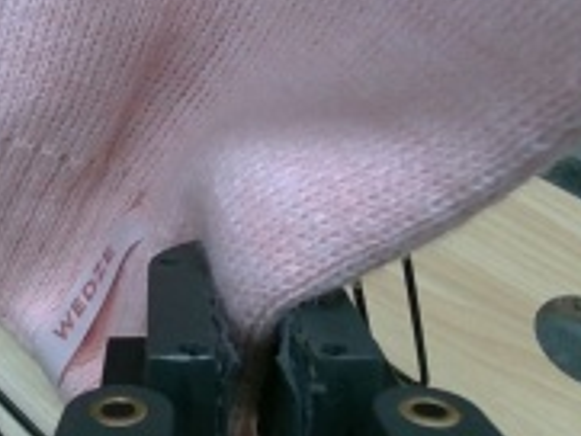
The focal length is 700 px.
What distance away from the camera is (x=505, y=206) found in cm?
39.0

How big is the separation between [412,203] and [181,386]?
35 millimetres

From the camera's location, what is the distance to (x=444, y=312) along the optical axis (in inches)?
13.24

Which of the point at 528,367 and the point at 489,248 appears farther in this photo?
the point at 489,248

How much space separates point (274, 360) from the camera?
0.089 meters

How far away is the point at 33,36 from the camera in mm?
130

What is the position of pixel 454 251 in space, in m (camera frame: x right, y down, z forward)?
(0.079, 0.017, 0.362)

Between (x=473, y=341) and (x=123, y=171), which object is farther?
(x=473, y=341)

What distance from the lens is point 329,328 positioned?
0.084 m

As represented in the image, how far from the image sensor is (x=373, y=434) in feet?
0.231

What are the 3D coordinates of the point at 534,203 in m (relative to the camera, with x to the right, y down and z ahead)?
(0.126, -0.007, 0.395)

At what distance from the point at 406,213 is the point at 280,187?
0.051 ft

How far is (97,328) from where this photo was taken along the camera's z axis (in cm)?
12.8

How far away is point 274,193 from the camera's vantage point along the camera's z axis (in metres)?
0.089

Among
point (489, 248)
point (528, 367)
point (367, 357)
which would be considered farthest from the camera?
point (489, 248)

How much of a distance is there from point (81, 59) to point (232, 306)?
2.50 inches

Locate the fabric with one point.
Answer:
[216,78]
